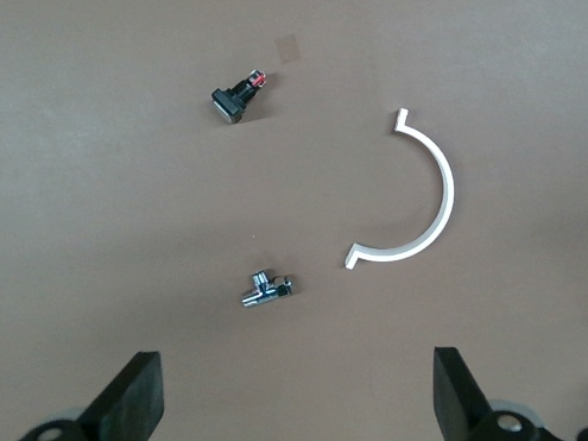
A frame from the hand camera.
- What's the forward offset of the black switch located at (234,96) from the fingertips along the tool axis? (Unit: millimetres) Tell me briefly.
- 344mm.
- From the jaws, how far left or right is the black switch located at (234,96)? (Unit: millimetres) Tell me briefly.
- 92mm to the left or so.
